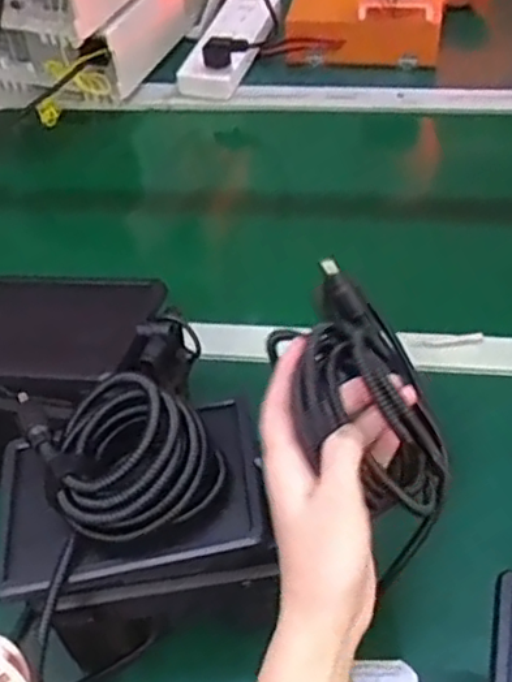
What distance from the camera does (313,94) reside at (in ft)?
3.396

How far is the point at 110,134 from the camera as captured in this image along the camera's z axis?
3.552ft

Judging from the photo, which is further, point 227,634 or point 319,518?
point 227,634

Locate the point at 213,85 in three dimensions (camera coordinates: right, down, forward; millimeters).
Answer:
(-52, -314, 1042)

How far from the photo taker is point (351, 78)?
110.5 centimetres

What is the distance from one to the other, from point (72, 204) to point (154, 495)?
75.2 centimetres

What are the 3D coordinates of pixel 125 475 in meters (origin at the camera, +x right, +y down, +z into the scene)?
(-0.073, 0.077, 0.453)

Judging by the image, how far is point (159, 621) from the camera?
0.532m

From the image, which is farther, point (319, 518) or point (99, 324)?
point (99, 324)

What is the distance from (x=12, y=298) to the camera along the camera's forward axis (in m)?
0.639

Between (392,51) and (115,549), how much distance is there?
81.5cm

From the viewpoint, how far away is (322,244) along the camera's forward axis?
39.67 inches

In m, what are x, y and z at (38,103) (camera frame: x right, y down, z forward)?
(-0.267, -0.288, 1.038)

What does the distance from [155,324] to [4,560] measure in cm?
19.0

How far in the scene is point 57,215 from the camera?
112.8cm

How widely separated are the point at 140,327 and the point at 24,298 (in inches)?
4.70

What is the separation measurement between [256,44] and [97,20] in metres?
0.205

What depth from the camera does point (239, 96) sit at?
105.6 centimetres

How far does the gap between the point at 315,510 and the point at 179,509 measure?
0.094m

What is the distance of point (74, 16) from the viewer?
37.28 inches
